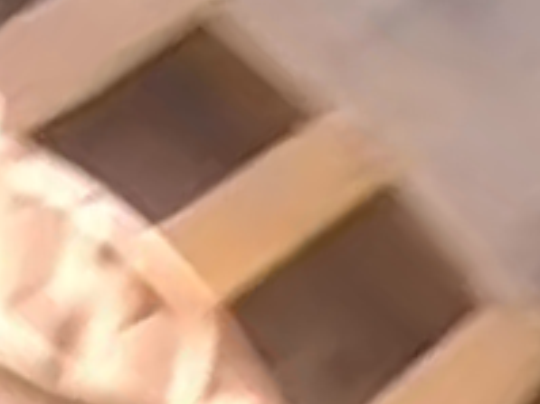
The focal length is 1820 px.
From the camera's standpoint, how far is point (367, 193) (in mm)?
1420

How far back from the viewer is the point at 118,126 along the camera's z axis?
1.469 meters

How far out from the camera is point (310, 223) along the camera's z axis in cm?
141.2

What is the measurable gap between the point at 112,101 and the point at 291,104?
0.149 metres

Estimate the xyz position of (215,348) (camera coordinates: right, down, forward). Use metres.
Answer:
(-0.037, 0.101, 1.267)

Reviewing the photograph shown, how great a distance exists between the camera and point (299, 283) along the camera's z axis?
1418mm

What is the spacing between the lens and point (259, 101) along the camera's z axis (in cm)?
150.0

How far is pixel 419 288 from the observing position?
4.693ft

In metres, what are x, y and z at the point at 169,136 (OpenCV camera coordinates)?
(-0.081, -0.053, 1.475)

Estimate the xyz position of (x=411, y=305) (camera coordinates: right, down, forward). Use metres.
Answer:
(0.111, 0.081, 1.433)

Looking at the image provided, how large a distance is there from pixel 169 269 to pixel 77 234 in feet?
0.230

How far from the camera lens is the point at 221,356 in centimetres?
126.6

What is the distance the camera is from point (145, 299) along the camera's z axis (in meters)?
1.270

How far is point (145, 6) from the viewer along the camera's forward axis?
146.3cm
